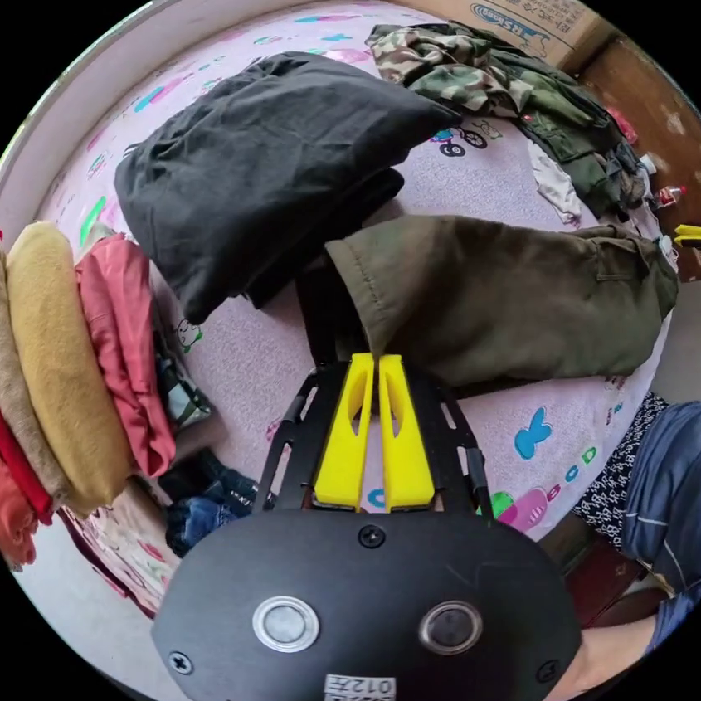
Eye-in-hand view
Q1. How much distance separates the camera from the surface at (221, 218) in centimetres? A rough figure will do. Spell it out.
A1. sixteen centimetres

Q2. What's nearer the camera in this picture, the surface at (485, 403) or the surface at (305, 168)?
A2. the surface at (305, 168)

Q3. Of the two, the surface at (206, 245) and the surface at (513, 431), which one is farther back?
A3. the surface at (513, 431)

Q4. What is the depth value of the surface at (227, 376) in centimetres? A rough figure will do. Spell it out.
A4. thirty-six centimetres

